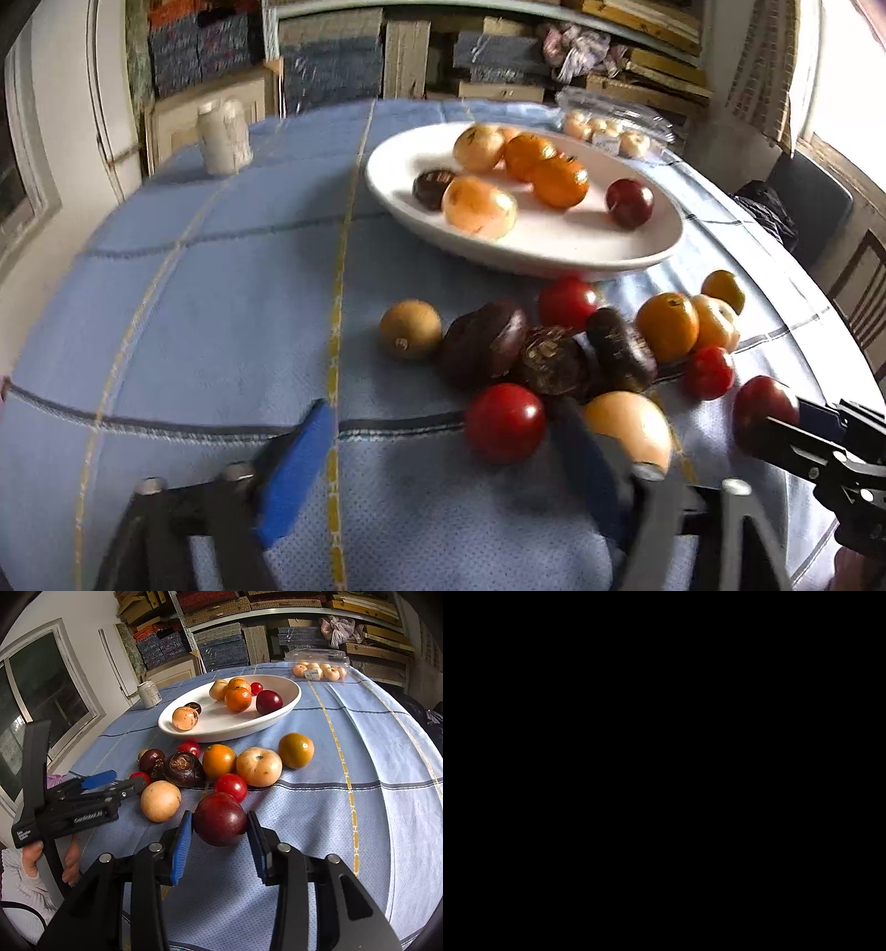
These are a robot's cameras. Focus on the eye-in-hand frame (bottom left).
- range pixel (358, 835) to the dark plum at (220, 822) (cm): 11.9
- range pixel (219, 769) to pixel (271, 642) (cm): 142.5
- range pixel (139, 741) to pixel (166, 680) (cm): 128.8
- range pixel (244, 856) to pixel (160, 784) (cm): 11.0
